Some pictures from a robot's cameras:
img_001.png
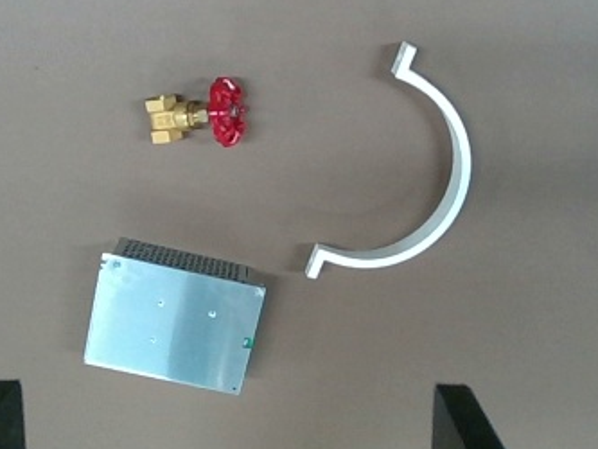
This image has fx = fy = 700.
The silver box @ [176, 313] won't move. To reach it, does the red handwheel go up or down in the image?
down
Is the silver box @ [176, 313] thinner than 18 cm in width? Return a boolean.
True
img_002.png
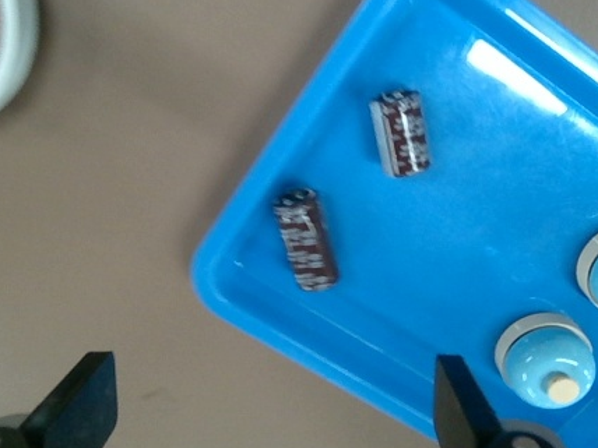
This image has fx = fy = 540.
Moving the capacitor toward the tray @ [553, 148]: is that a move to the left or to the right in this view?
right
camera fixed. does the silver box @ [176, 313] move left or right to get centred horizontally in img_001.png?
right
